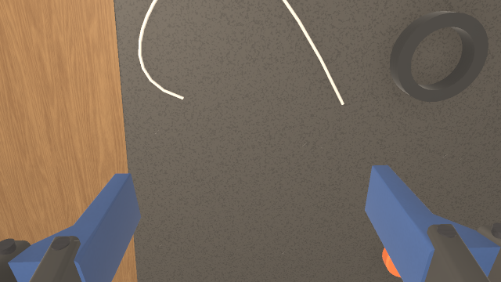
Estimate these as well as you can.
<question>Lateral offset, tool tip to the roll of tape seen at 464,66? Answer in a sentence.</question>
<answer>The horizontal offset in the image from the tool tip to the roll of tape seen at 464,66 is 273 millimeters right.</answer>
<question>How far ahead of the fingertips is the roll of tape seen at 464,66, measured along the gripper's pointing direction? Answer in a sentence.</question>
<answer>Measured along the approach axis, the fingertips are short of the roll of tape seen at 464,66 by 288 millimeters.</answer>
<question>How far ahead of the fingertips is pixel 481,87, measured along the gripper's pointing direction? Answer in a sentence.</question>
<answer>The forward distance from the fingertips along the gripper's axis to pixel 481,87 is 303 millimeters.</answer>
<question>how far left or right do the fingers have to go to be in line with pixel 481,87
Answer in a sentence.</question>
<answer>Measured sideways from the fingers, the position of pixel 481,87 is 315 millimeters right.</answer>
